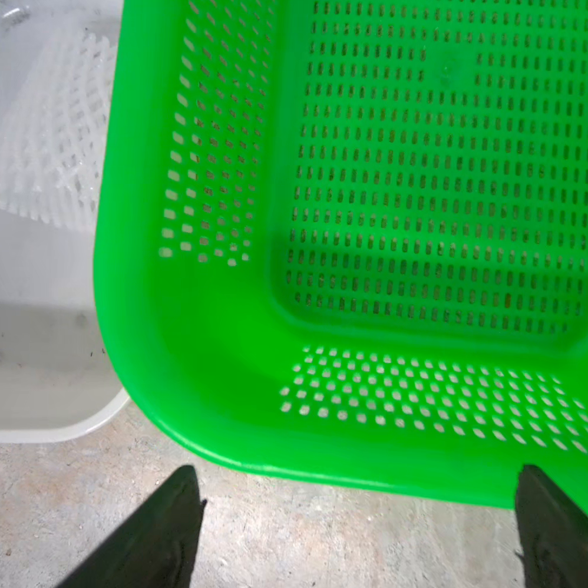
Question: I'm trying to aim at the green basket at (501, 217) — tell me the sideways and up/down shift.
Answer: 82 millimetres right / 6 millimetres up

Question: how far ahead along the gripper direction is the green basket
Answer: 148 millimetres

